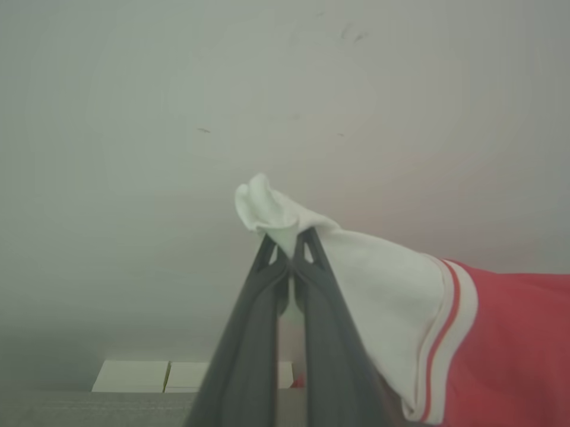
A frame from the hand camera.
Identify whichever of the pale wall at 283,89 and the spot at 109,231 lies farther from the camera.
[A] the spot at 109,231
[B] the pale wall at 283,89

[A]

Is the distance from the camera to the spot at 505,32 greater than the distance to the spot at 518,182?
[A] Yes
[B] No

[B]

distance camera the spot at 243,239
[A] 4.7cm
[B] 8.9cm
[C] 16.9cm
[D] 32.1cm

[D]

From where this photo was taken, how far away is the spot at 110,201?
[A] 54.0cm
[B] 29.8cm

[B]

Need depth of the spot at 13,204 from the camera.
[A] 30.3cm
[B] 9.9cm
[C] 5.6cm
[D] 17.3cm

[A]

How far away does the spot at 556,92 sit from the point where this was shot?
[A] 45.5cm
[B] 23.4cm

[B]

